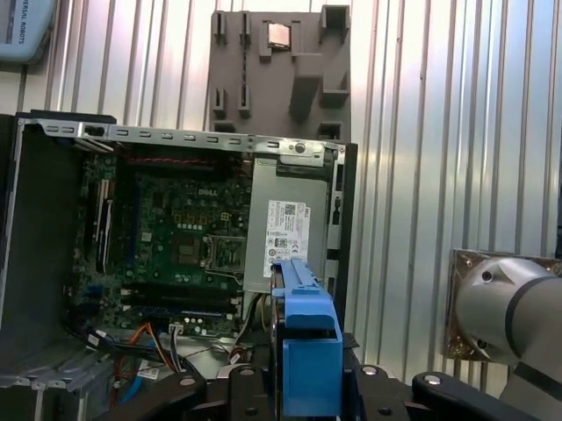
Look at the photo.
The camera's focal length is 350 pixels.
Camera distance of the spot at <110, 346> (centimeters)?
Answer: 41.6 cm
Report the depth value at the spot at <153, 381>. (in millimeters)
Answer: 442 mm
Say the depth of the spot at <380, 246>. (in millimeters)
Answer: 512 mm
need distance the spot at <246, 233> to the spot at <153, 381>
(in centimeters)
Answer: 22.6 cm
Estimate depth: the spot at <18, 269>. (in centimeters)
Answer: 35.9 cm
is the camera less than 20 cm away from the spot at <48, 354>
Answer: no
